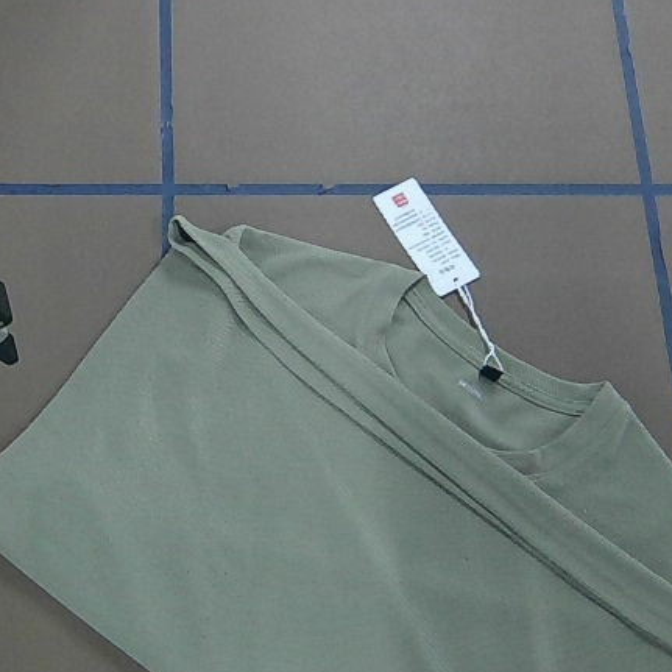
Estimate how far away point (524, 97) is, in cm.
93.3
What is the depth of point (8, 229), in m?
0.888
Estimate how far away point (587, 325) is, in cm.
85.9
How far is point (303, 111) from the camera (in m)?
0.930
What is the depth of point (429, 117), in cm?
92.9
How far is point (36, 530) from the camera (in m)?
0.772
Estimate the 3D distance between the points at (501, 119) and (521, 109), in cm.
2.0
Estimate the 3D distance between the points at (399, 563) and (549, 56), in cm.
46.3
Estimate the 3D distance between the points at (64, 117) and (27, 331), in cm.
19.6
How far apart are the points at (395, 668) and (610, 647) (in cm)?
15.2
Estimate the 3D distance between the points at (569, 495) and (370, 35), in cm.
42.4
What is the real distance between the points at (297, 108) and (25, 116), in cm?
23.1
